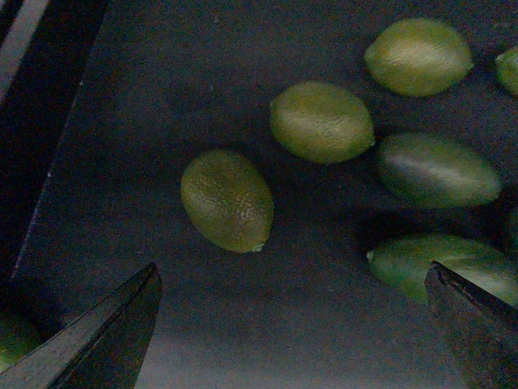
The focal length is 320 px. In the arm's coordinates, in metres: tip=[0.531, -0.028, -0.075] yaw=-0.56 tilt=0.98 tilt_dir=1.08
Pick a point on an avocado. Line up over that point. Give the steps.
Avocado: pixel (227, 200)
Where the gripper would land: (288, 318)
Error right in the image: about -0.040 m
Error up in the image: about 0.074 m
Image right, in the arm's axes = (cos(yaw), sin(yaw)) = (cos(-0.56), sin(-0.56)) = (0.847, -0.531)
Image up, in the arm's axes = (-sin(yaw), cos(yaw)) = (0.531, 0.847)
Move = error right * image right + error up * image up = -0.040 * (0.847, -0.531) + 0.074 * (0.531, 0.847) = (0.005, 0.084) m
Goal = tip + move = (0.531, -0.028) + (0.005, 0.084) = (0.536, 0.056) m
Length of the move = sqrt(0.005^2 + 0.084^2) = 0.084 m
Lined up before the move (within 0.02 m)? 0.084 >= 0.02, so no
